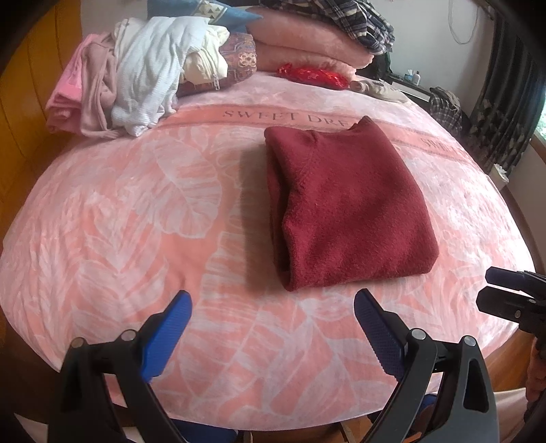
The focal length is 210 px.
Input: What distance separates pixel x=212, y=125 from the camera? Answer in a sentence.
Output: It's roughly 0.430 metres from the lens.
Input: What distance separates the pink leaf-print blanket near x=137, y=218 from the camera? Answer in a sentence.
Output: It's roughly 0.274 metres from the lens.
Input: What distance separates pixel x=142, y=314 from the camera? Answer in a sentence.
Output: It's roughly 0.197 metres from the lens.
